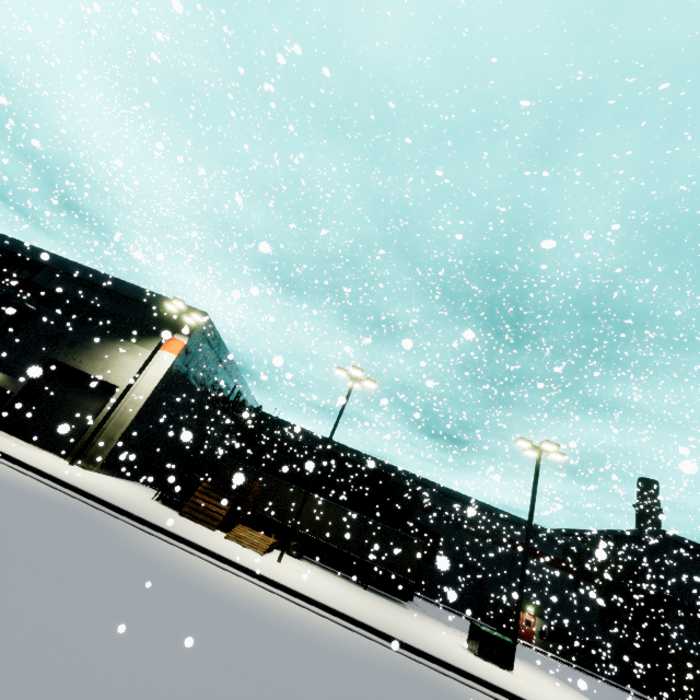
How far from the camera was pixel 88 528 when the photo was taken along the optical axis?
9.33 m

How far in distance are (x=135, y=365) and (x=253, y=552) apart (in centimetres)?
1350

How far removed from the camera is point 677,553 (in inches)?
1535

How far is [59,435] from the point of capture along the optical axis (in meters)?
19.7

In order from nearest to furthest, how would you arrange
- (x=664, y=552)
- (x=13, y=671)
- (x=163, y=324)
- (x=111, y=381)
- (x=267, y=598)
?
(x=13, y=671)
(x=267, y=598)
(x=111, y=381)
(x=163, y=324)
(x=664, y=552)

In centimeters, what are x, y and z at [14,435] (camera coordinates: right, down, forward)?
(-1877, 481, 1959)

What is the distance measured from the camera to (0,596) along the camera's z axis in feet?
15.3

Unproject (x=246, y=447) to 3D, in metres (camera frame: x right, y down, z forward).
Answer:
(-12.12, 11.48, 41.03)

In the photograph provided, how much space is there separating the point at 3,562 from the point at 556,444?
2020 centimetres

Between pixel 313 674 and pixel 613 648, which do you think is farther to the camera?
pixel 613 648

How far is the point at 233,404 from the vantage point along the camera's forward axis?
33.8 meters

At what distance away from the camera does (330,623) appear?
10.6 metres

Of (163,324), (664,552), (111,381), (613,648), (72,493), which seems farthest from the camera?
(664,552)

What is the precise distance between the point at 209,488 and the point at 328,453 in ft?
45.5

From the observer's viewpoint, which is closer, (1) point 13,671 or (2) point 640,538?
(1) point 13,671

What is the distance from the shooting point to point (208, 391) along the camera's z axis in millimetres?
28047

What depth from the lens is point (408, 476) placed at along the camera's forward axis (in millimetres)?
40469

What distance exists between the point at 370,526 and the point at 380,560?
211cm

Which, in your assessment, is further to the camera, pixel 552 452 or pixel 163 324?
pixel 163 324

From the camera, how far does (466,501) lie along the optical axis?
130 feet

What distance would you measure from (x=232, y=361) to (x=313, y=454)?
11.5m

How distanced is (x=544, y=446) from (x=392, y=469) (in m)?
24.7

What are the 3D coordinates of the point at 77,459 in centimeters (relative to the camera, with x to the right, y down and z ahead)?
(-1347, 543, 1728)
